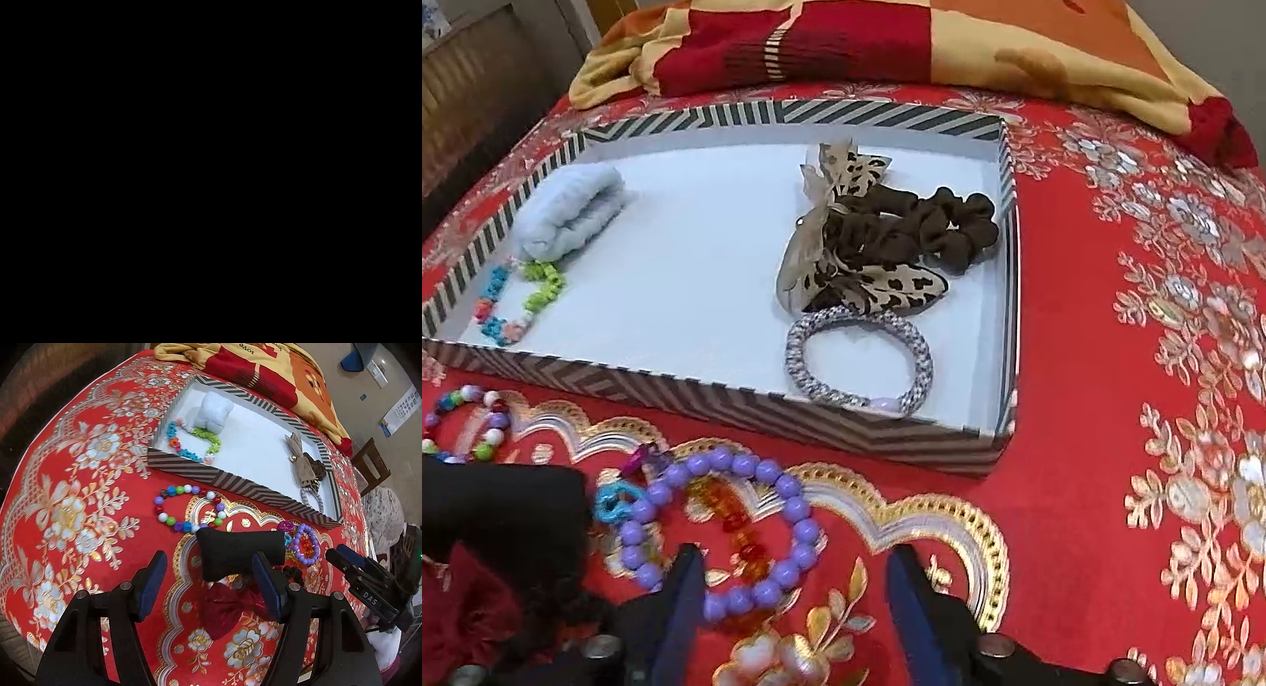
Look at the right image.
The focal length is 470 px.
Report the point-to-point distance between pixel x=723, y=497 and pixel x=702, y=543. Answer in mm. roughly 19 mm
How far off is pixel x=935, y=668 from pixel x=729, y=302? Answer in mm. roughly 190 mm
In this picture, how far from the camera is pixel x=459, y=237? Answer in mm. roughly 338 mm
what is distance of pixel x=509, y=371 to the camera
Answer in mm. roughly 194 mm
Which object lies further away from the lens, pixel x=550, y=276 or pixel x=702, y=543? pixel x=550, y=276
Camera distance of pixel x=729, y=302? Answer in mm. roughly 224 mm
